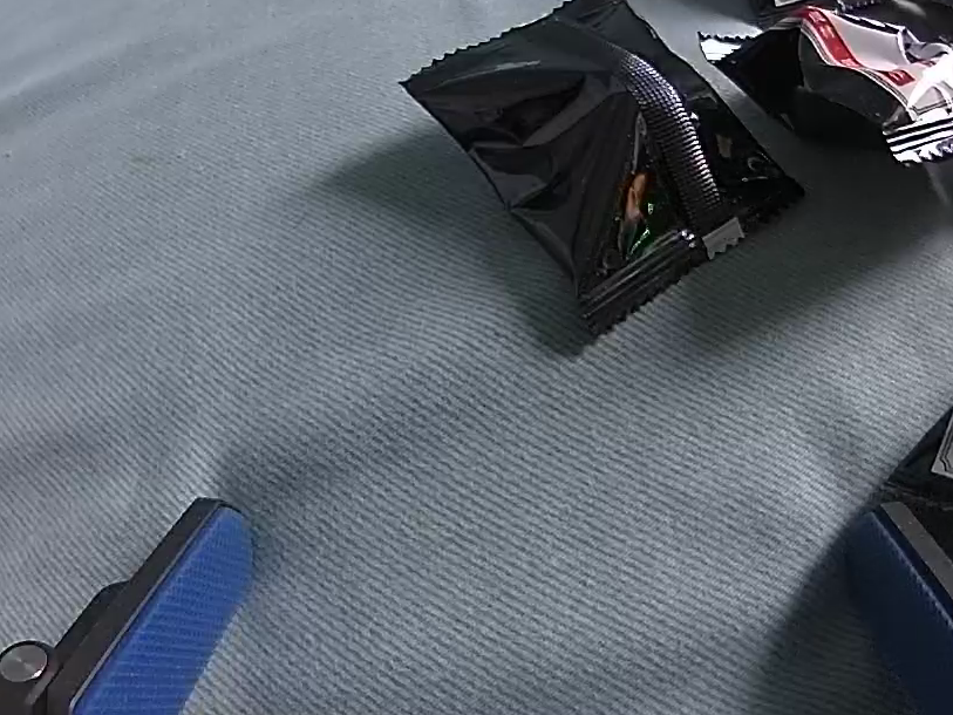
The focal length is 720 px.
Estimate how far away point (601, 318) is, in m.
0.13
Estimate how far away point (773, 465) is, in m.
0.12
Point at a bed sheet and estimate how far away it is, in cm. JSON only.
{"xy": [81, 219], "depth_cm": 15.5}
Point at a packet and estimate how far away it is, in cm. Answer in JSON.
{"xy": [596, 134], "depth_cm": 13.8}
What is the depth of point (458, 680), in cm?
9.5
